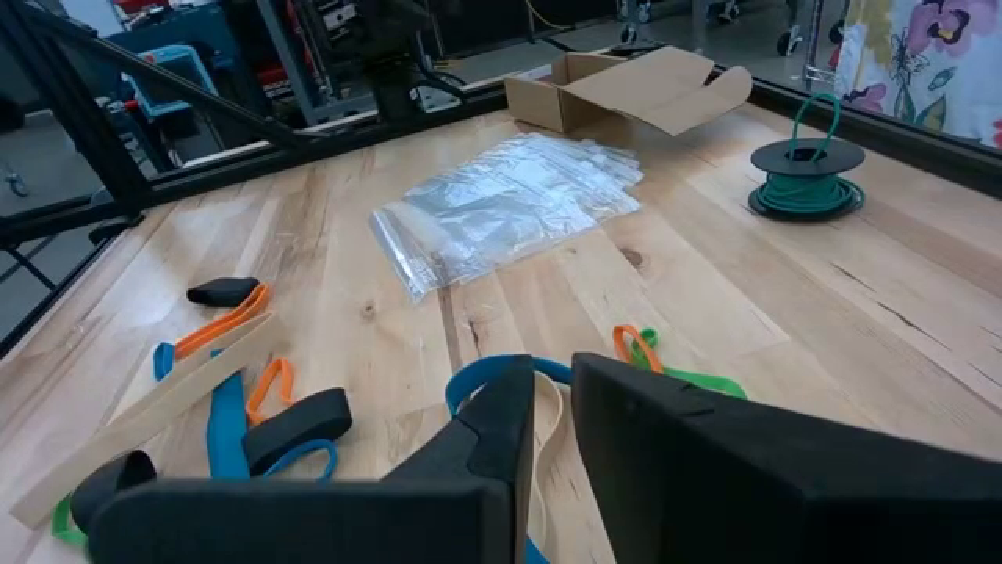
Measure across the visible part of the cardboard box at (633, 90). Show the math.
Physical span ≈ 26.2 cm
Endpoints: (506, 90), (750, 90)
Span in pixels = 750 - 506 = 244 px
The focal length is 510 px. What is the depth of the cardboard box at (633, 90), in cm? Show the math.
Distance from the camera = focal length × physical span / span in pixels = 510 × 26.2 / 244 = 54.8 cm
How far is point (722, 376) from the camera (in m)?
0.249
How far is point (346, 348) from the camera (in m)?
0.329
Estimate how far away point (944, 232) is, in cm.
30.1
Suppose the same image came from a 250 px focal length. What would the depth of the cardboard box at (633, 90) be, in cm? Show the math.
Distance from the camera = focal length × physical span / span in pixels = 250 × 26.2 / 244 = 26.8 cm
